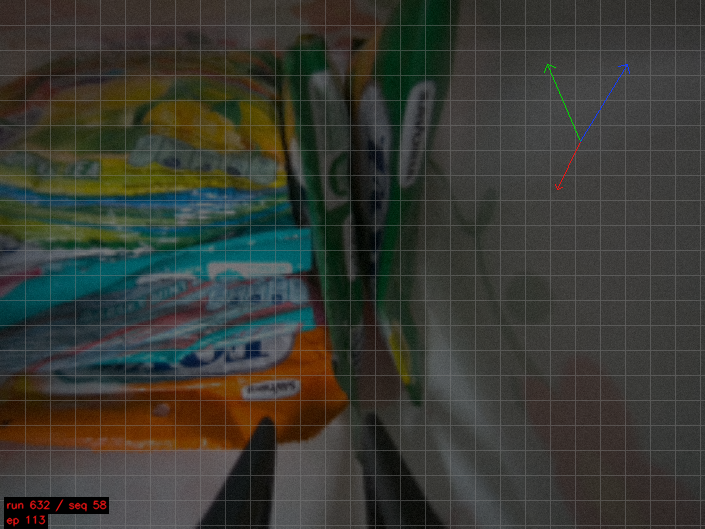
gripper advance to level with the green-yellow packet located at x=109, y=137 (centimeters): 4.7
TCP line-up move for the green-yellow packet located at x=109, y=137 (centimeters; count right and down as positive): (-7.0, -7.8)
